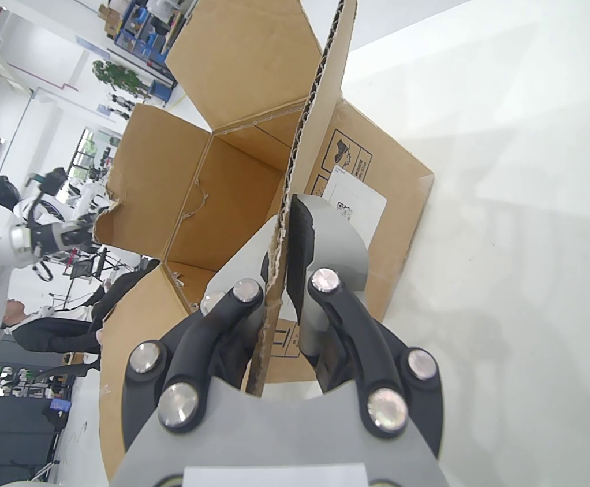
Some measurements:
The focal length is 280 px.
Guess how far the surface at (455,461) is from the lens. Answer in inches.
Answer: 8.6 inches
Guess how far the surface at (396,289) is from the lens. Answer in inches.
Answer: 11.6 inches
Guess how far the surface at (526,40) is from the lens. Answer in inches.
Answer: 10.1 inches
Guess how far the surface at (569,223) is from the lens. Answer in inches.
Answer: 8.0 inches
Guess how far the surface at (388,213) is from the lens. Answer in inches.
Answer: 9.4 inches
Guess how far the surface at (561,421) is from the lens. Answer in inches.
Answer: 7.0 inches
